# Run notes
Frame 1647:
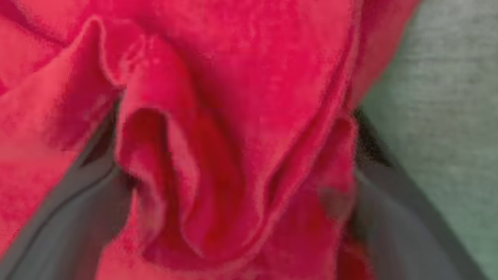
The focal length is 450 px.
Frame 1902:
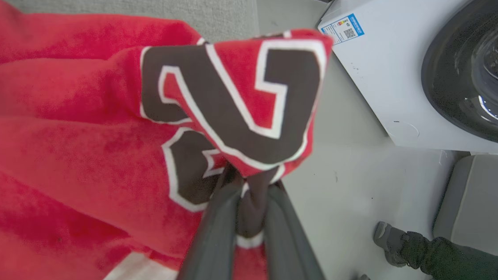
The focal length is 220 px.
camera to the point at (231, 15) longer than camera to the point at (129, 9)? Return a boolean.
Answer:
True
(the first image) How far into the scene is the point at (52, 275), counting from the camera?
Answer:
2.6 inches.
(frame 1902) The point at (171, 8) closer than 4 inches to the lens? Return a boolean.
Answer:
False
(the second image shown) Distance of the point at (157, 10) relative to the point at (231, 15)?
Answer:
2.2 inches.
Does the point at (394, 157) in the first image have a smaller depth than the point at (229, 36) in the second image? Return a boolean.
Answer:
True
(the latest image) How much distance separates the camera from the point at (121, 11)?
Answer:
4.7 inches.
